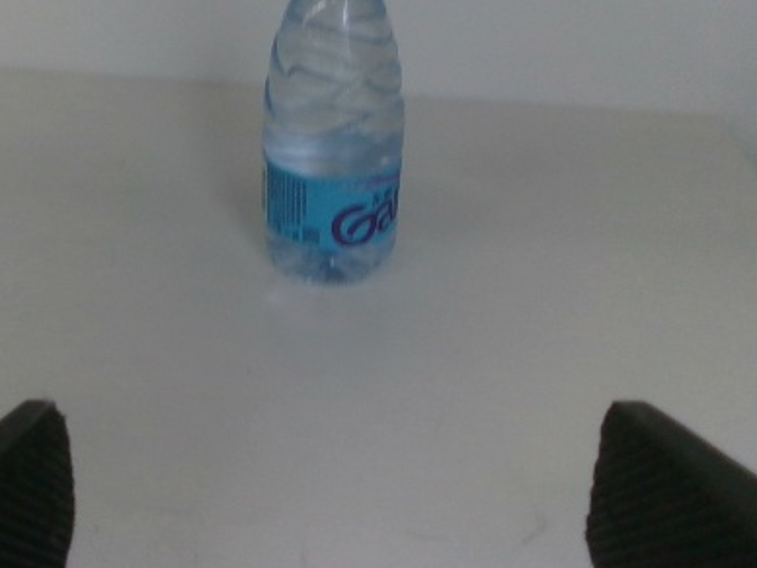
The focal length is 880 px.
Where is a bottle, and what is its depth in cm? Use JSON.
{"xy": [336, 106], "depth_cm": 37.8}
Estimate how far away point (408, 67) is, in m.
0.63
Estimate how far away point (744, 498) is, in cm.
8.8
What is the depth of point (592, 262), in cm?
45.1
